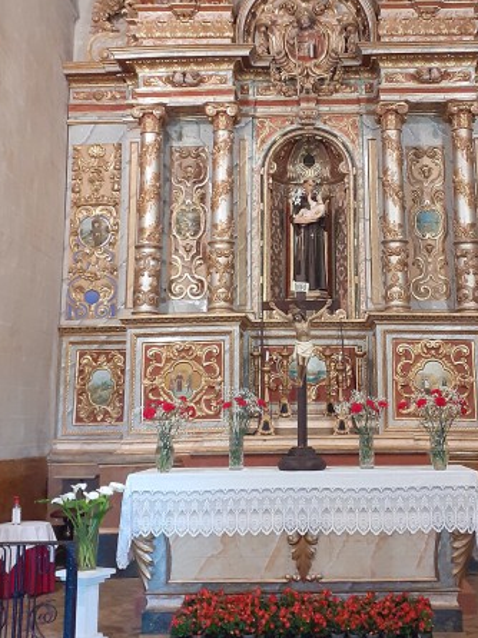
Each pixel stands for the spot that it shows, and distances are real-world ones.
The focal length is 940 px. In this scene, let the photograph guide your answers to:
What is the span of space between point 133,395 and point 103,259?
1886mm

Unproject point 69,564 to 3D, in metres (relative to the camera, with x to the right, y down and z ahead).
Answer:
(-0.77, 1.12, 4.54)

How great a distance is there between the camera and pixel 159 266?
36.2 feet

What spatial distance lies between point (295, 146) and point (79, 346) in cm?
357

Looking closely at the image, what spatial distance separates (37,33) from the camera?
1054 centimetres

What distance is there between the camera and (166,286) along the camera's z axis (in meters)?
11.3

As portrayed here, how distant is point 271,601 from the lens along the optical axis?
7.11 meters

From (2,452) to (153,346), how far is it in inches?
77.7

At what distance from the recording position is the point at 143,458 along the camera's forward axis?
34.2 feet

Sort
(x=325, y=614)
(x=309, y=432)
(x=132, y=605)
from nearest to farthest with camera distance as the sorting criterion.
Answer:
(x=325, y=614), (x=132, y=605), (x=309, y=432)

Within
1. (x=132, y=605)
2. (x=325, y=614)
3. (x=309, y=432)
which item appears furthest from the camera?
(x=309, y=432)

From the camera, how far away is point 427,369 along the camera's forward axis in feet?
34.0

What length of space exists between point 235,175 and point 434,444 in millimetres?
4569

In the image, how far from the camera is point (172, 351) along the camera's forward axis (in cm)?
1065

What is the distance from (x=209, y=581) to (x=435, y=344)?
413 centimetres

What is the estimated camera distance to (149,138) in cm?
1112

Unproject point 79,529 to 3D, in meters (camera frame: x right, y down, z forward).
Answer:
(-1.17, 1.55, 7.29)

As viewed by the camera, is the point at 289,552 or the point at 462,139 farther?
the point at 462,139

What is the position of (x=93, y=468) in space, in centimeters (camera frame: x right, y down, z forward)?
(-162, 166, 1097)

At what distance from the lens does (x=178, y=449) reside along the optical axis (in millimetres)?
10366

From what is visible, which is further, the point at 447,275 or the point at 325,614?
the point at 447,275

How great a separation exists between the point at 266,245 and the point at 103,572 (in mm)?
5000
